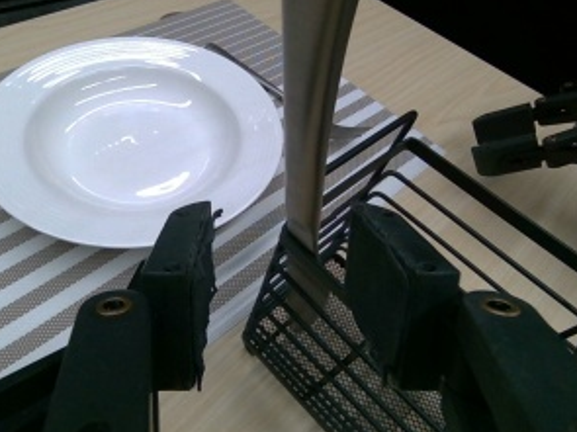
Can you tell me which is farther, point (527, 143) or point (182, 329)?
point (527, 143)

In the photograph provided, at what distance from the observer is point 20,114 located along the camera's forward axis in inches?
11.09

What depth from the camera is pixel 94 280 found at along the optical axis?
0.831 feet

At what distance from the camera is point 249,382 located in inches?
9.37

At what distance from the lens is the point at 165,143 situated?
323mm

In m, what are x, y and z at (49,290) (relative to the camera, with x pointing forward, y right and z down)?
(0.243, -0.145, 0.045)

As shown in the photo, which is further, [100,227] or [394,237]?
[100,227]

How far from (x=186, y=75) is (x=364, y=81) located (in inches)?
7.26

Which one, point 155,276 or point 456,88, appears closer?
point 155,276

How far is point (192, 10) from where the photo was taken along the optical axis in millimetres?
457

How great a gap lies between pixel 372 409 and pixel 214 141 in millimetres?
216

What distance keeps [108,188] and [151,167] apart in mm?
36

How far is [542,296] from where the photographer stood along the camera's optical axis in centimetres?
31.6

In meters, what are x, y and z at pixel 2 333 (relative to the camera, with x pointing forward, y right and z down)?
(0.223, -0.161, 0.066)

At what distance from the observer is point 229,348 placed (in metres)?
0.25

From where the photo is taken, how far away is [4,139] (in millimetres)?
264

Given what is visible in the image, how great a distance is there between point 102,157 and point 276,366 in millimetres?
193
